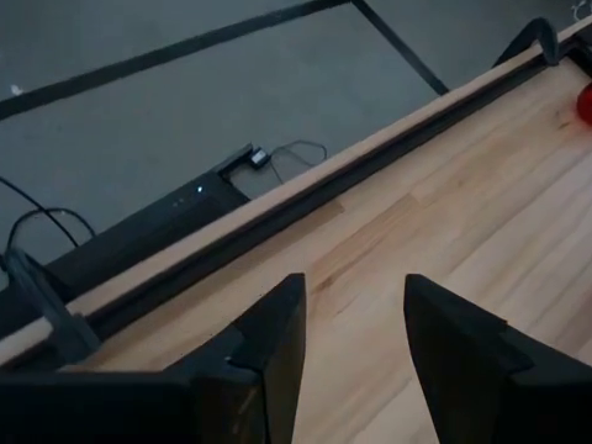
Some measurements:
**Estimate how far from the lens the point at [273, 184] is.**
143.1 centimetres

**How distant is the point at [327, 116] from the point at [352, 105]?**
13.5 centimetres

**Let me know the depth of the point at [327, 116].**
161.1 centimetres

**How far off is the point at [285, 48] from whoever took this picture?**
173.4 centimetres

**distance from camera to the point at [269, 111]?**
157.0 centimetres

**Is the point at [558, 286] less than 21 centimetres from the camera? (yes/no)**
No

